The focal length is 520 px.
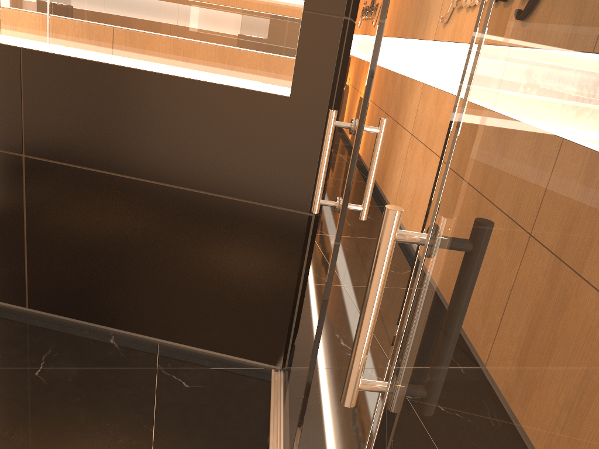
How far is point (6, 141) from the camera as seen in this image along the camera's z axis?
2581 mm

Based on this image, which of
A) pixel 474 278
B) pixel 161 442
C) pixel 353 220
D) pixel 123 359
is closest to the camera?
pixel 474 278

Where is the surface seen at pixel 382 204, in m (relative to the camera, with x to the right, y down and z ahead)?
(0.98, -0.23, 6.08)

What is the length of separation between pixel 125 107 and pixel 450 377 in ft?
7.40

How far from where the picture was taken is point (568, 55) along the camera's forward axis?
1.27ft

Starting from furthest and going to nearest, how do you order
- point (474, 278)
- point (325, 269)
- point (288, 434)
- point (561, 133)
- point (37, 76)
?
point (37, 76) → point (288, 434) → point (325, 269) → point (474, 278) → point (561, 133)

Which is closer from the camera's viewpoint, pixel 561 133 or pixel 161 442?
pixel 561 133

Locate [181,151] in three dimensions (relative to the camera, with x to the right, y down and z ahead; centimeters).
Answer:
(-56, -35, 246)

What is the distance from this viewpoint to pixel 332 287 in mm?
3858

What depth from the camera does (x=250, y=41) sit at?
2251 millimetres

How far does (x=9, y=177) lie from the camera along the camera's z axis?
2645 millimetres

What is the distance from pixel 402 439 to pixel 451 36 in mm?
4485

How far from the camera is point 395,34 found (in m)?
6.73

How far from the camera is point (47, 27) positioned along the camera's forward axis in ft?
7.77

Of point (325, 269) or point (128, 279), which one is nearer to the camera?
point (325, 269)

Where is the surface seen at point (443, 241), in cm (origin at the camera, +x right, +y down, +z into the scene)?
(16, 2, 59)

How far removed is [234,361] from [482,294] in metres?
2.51

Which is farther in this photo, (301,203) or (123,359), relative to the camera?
(123,359)

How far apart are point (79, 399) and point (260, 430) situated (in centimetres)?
84

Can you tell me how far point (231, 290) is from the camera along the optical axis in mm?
2659

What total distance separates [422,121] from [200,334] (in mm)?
3248

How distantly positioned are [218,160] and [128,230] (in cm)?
62

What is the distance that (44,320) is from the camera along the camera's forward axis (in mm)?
2903
